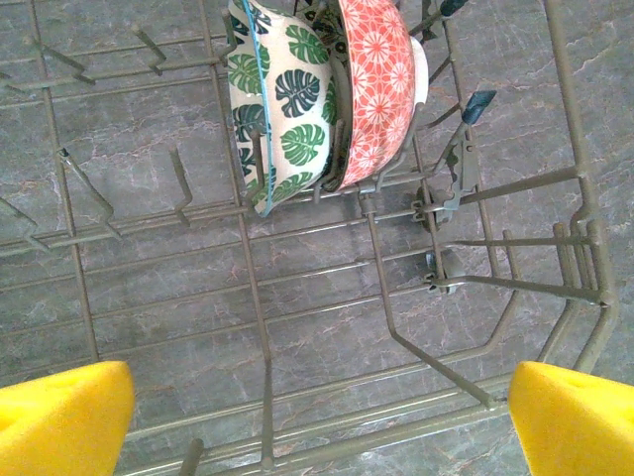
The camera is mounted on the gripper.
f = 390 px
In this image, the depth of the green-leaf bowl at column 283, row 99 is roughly 17.3 cm.
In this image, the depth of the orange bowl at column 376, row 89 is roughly 17.1 cm.
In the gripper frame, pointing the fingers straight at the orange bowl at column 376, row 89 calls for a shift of 2.4 cm right and 5.5 cm up.
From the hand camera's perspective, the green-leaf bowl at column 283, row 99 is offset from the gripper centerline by 5.1 cm up.
